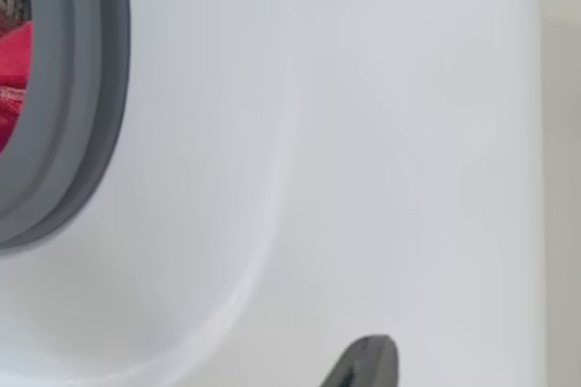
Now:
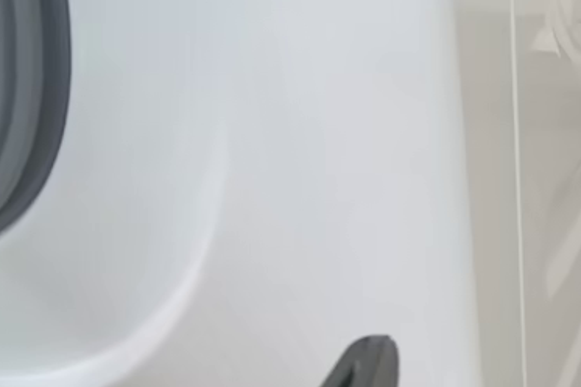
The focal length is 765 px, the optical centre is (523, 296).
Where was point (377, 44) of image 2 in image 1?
[454, 37]
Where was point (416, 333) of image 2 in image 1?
[479, 346]
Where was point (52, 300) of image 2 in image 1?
[102, 303]
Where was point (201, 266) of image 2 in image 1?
[256, 271]
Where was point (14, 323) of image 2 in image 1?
[63, 326]
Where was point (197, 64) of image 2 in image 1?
[259, 60]
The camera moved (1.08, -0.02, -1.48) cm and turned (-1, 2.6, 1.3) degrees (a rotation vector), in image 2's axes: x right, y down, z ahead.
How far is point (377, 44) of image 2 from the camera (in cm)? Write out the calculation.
In image 1: (454, 37)
Lens distortion: small
Without the rotation = (454, 37) rotated by (1, -2.6, -1.3) degrees = (412, 23)
Parallax in x = 412 - 377 = 35 px
Pixels from centre = 412 - 523 = -111 px
Depth = (focal length × move right - pixels from centre × move ahead) / parallax = (765 × 1.08 - (-111) × (-1.48)) / 35 = (826.2 - 164.28) / 35 = 661.92 / 35 = 18.9 cm
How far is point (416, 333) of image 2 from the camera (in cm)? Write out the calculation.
In image 1: (479, 346)
Lens distortion: small
Without the rotation = (479, 346) rotated by (1, -2.6, -1.3) degrees = (445, 334)
Parallax in x = 445 - 416 = 29 px
Pixels from centre = 445 - 523 = -78 px
Depth = (focal length × move right - pixels from centre × move ahead) / parallax = (765 × 1.08 - (-78) × (-1.48)) / 29 = (826.2 - 115.44) / 29 = 710.76 / 29 = 24.5 cm
